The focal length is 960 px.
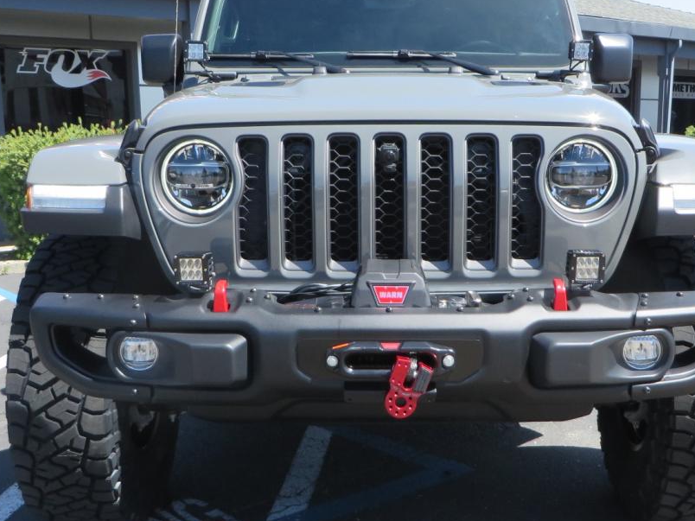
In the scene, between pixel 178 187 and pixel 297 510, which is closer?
pixel 178 187

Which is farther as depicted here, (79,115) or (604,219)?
(79,115)

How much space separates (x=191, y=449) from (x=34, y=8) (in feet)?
25.3

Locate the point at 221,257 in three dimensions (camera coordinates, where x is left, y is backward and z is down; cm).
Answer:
(35, -273, -1)

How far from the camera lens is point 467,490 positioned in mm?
3702

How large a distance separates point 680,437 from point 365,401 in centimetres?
108

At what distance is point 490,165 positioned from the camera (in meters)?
2.73

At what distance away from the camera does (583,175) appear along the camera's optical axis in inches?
107

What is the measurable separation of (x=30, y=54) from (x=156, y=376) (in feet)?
36.1

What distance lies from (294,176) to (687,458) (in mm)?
1488

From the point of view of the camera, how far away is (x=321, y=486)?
12.4 feet

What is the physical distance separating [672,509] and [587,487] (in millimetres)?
675

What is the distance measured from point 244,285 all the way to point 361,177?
46 cm

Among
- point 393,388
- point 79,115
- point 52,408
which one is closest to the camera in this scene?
point 393,388

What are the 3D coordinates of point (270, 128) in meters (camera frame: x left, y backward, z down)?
(0.21, -2.71, -0.37)

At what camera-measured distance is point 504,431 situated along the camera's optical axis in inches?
174

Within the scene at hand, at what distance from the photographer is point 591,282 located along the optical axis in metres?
2.69

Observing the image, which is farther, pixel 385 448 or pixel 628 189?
pixel 385 448

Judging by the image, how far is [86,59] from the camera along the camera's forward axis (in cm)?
1300

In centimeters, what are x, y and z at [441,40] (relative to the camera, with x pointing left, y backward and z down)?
(-37, -383, -87)

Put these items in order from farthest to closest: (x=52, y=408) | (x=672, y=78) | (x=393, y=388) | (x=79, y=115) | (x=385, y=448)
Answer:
(x=672, y=78) → (x=79, y=115) → (x=385, y=448) → (x=52, y=408) → (x=393, y=388)

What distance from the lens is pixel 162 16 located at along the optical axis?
38.2ft

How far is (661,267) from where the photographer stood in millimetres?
3033
